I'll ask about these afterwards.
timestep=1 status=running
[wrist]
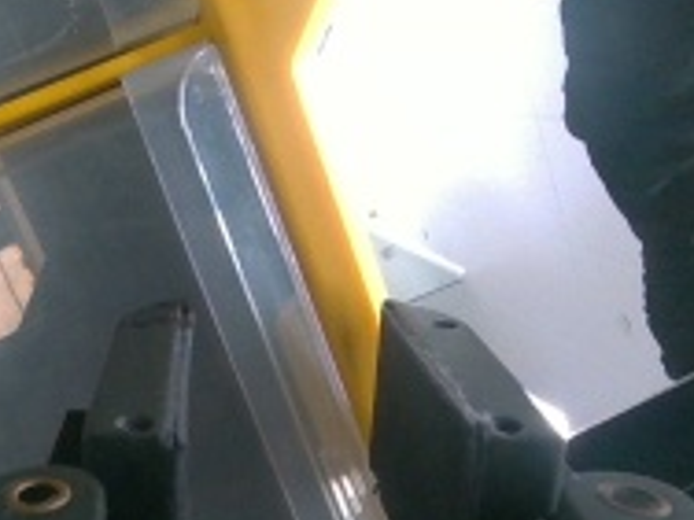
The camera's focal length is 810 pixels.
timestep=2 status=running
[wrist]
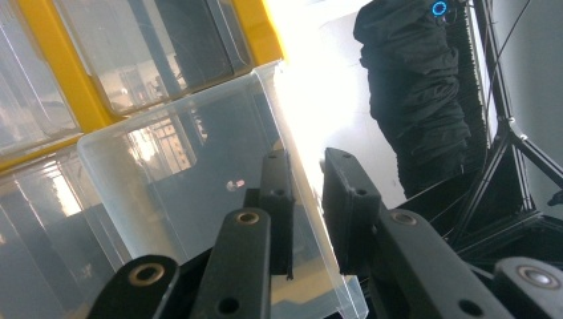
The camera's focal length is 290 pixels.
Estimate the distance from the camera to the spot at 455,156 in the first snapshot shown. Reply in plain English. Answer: The camera sees the spot at 455,156 in the first snapshot shown at a depth of 2.24 meters.
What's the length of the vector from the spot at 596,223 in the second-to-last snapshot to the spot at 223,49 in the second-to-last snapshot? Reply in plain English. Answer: The estimated distance from the spot at 223,49 in the second-to-last snapshot to the spot at 596,223 in the second-to-last snapshot is 2.24 meters.
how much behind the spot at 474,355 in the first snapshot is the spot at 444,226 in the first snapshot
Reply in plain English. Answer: From the viewpoint, the spot at 444,226 in the first snapshot is farther than the spot at 474,355 in the first snapshot by approximately 2.31 meters.
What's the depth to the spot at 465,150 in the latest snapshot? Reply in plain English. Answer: The spot at 465,150 in the latest snapshot lies at roughly 1.51 meters from the camera.
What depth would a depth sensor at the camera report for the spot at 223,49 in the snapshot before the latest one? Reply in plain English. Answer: The estimated depth of the spot at 223,49 in the snapshot before the latest one from the camera is 0.10 meters.
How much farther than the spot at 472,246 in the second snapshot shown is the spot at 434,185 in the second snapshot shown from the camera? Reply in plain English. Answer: The front-to-back separation from the spot at 472,246 in the second snapshot shown back to the spot at 434,185 in the second snapshot shown is 0.18 meters.
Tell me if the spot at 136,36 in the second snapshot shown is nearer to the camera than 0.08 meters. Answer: No.
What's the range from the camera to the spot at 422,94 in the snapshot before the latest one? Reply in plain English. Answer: Along the camera's viewing axis, the spot at 422,94 in the snapshot before the latest one is 2.15 meters out.
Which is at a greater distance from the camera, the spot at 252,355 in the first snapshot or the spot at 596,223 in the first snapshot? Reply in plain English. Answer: Of the pair the spot at 252,355 in the first snapshot and the spot at 596,223 in the first snapshot, the one farther out is the spot at 596,223 in the first snapshot.
